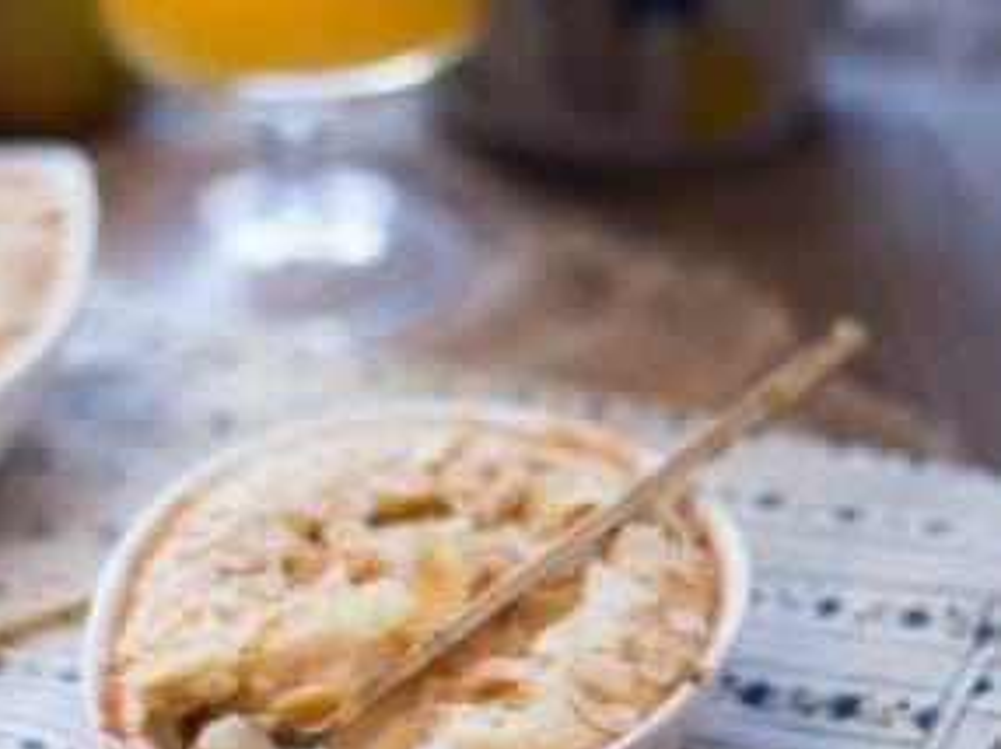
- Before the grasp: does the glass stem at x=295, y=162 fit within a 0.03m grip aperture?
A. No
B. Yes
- B. Yes
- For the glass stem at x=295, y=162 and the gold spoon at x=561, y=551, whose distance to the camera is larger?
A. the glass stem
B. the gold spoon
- A. the glass stem
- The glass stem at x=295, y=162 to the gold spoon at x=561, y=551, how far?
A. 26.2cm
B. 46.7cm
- A. 26.2cm
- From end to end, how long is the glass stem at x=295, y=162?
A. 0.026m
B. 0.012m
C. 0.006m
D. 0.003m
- A. 0.026m
